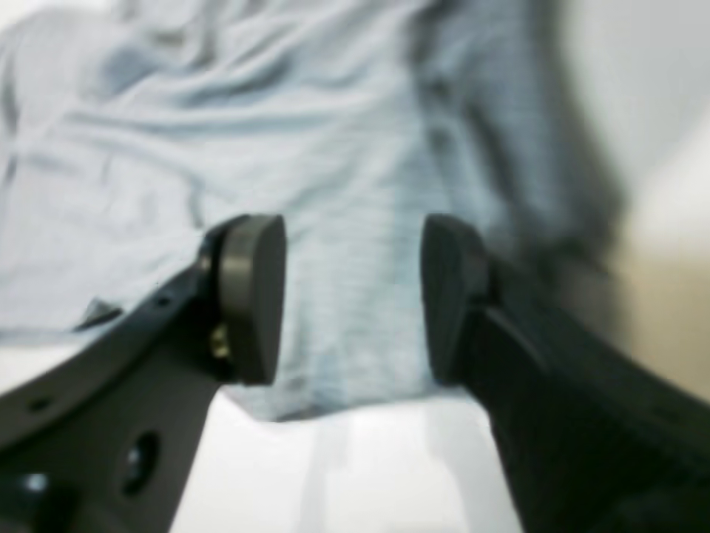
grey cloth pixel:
(170, 149)
